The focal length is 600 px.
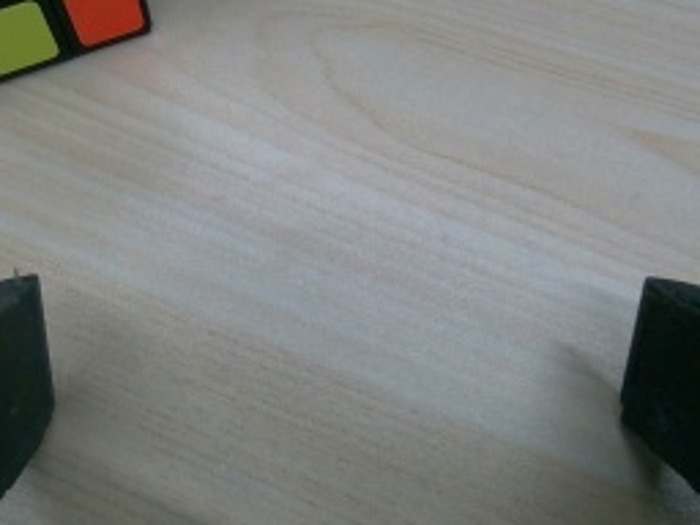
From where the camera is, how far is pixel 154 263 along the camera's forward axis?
105 mm

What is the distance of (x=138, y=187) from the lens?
0.112 meters

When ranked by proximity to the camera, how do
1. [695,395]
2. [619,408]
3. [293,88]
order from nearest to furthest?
[695,395] < [619,408] < [293,88]

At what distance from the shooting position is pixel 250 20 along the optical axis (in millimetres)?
134

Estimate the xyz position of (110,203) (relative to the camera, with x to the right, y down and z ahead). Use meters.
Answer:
(-0.046, -0.011, 0.110)

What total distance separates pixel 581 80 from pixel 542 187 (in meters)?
0.031

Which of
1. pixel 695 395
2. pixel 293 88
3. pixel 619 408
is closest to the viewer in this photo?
pixel 695 395

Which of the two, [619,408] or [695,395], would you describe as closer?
[695,395]

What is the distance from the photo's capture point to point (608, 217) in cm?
11.9

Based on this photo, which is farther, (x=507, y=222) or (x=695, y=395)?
(x=507, y=222)

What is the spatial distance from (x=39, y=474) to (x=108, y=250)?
0.040m

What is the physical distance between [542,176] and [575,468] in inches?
2.17

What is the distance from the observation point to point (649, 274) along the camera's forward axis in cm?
11.5

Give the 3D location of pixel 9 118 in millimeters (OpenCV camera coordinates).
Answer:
(-71, -30, 116)

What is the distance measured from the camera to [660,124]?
131 millimetres

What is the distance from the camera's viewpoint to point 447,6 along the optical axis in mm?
141

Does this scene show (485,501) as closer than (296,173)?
Yes

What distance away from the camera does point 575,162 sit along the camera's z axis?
12.4cm

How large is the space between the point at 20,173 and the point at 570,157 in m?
0.110

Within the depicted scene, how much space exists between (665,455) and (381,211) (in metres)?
0.059

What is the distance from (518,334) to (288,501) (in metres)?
0.048

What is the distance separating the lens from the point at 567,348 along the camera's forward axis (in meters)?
0.107

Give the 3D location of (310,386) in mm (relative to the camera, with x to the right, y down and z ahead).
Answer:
(-7, 21, 99)
